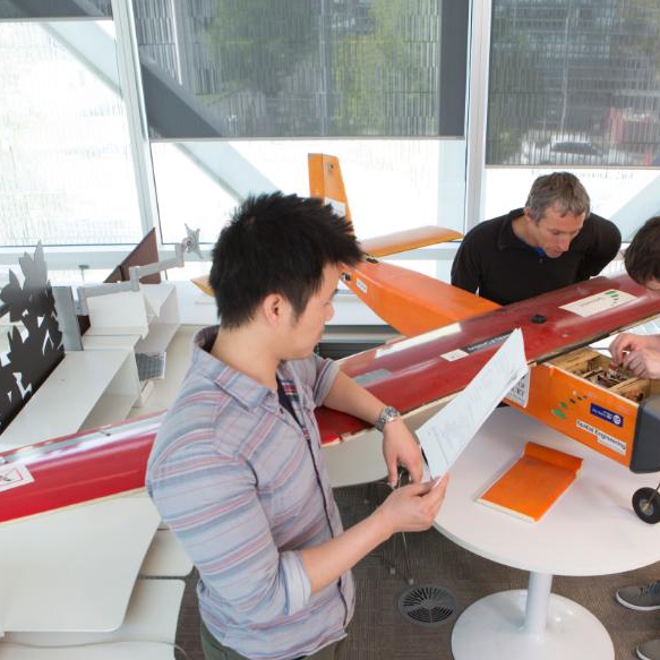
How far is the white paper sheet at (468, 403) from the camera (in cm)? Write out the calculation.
Edge pixels: (525, 355), (423, 460)
Real span ≈ 29.9 cm
Span in the image = √((525 − 423)² + (460 − 355)²) = 146 px
Focal length ≈ 710 px
Depth = focal length × real span / span in the image = 710 × 29.9 / 146 = 145.4 cm
